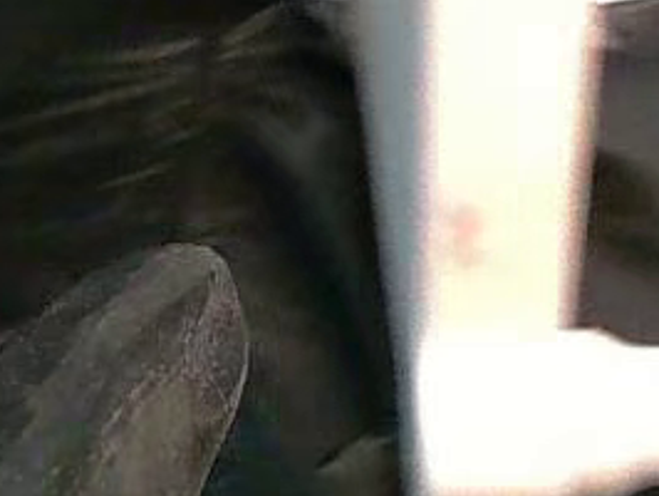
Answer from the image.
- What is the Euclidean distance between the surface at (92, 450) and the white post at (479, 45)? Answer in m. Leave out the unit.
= 0.173
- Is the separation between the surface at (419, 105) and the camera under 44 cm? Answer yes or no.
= yes
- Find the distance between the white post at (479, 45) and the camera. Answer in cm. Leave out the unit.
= 22.6
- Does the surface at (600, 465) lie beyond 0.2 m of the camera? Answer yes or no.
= yes
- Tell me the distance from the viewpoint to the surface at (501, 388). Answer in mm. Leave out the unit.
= 258
